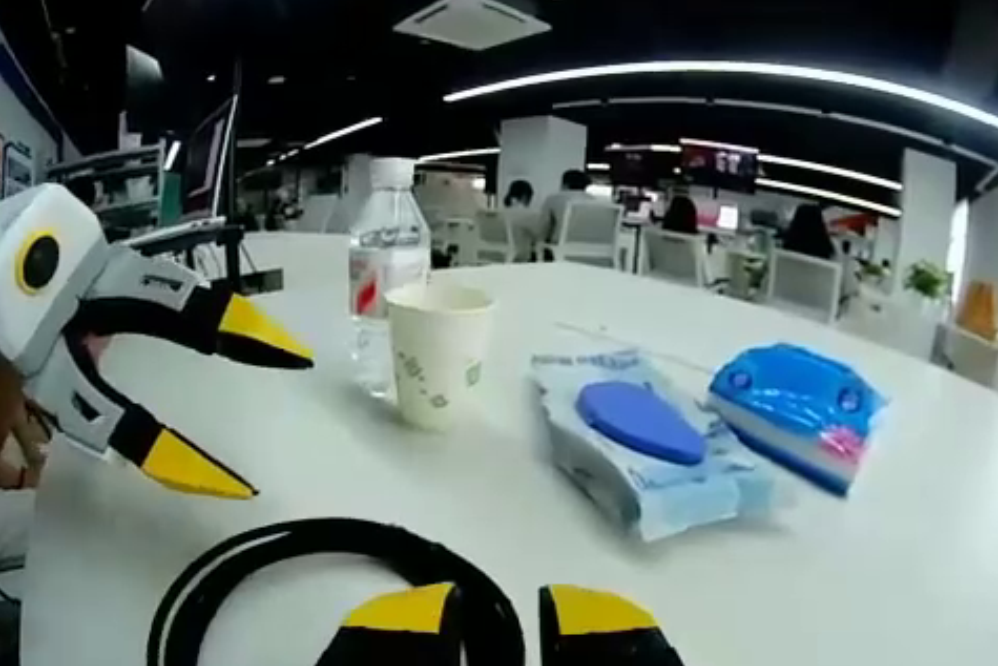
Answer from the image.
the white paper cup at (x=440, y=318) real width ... 2.3 inches.
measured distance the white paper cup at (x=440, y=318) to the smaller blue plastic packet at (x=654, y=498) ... 5.9 inches.
